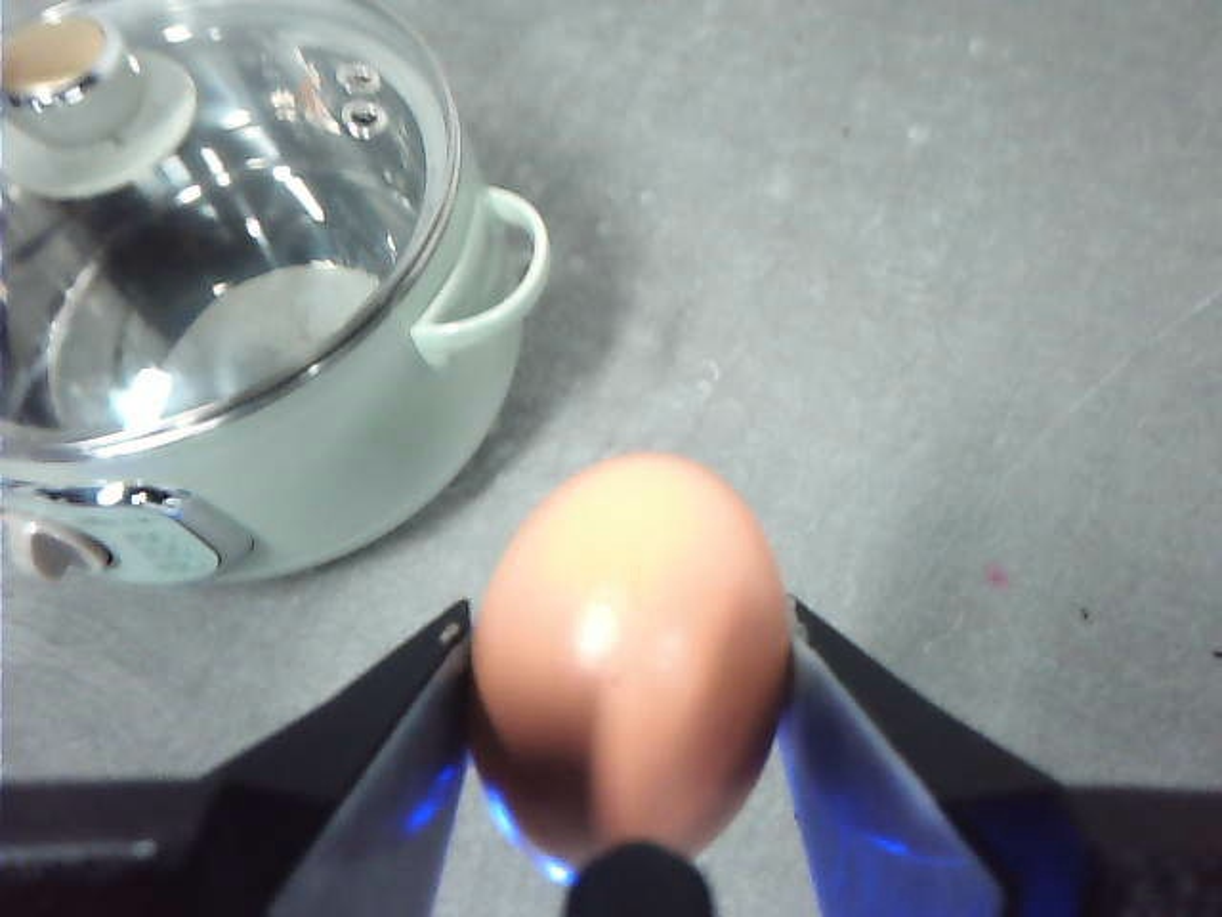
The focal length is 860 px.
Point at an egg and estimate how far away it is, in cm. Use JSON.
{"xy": [631, 648], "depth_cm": 9.4}
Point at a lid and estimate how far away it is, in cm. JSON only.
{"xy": [231, 172], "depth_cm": 42.5}
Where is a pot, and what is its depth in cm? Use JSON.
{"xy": [270, 287], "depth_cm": 45.6}
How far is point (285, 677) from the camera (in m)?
0.380
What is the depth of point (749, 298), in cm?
45.8
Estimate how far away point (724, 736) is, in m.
0.096
